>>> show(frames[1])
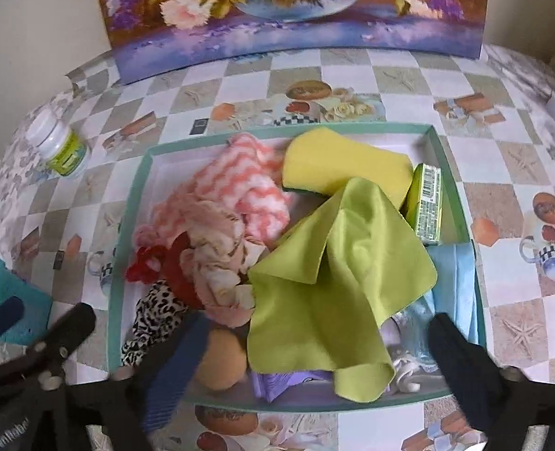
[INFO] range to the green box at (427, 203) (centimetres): 17.9
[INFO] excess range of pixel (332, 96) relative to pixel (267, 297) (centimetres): 10.8
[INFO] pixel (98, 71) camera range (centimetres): 42.9
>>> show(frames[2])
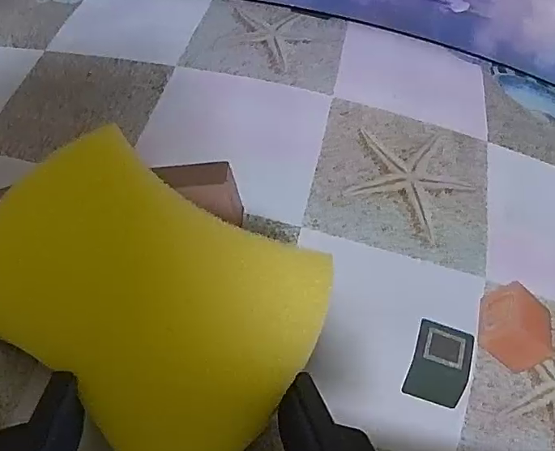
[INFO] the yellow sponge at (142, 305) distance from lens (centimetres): 11.7
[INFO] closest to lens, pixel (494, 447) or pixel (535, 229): pixel (494, 447)
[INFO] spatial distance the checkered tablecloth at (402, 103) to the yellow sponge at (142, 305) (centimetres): 13.7
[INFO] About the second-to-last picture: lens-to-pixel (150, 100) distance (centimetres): 36.8
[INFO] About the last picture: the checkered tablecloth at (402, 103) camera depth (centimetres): 19.8
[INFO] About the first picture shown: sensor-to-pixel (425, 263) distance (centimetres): 16.2
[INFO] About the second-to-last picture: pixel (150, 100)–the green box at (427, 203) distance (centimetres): 39.1
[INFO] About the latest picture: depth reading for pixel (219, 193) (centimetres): 17.1
